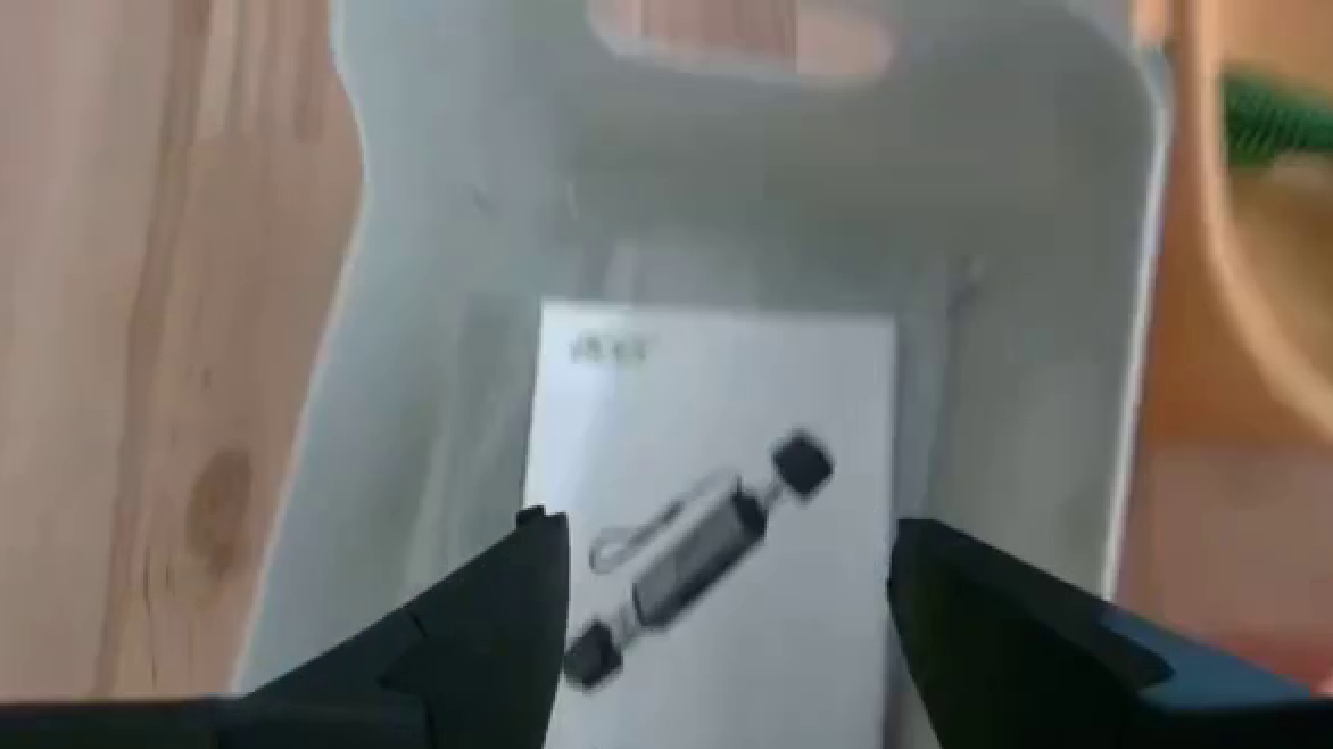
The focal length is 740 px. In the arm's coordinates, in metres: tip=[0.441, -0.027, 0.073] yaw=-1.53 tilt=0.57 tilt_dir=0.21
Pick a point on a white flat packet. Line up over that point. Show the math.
White flat packet: pixel (710, 536)
Going straight down, the gripper lands at: (743, 550)
Offset right in the image ~ -0.008 m
Offset up in the image ~ 0.003 m
Image right, in the arm's axes = (cos(yaw), sin(yaw)) = (cos(-1.53), sin(-1.53)) = (0.041, -0.999)
Image up, in the arm's axes = (-sin(yaw), cos(yaw)) = (0.999, 0.041)
Move = offset right * image right + offset up * image up = -0.008 * (0.041, -0.999) + 0.003 * (0.999, 0.041) = (0.003, 0.008) m
Target = tip + move = (0.441, -0.027) + (0.003, 0.008) = (0.444, -0.019) m
Length of the move = sqrt(0.003**2 + 0.008**2) = 0.009 m
Lined up to begin with (within 0.02 m)? 0.009 < 0.02, so yes
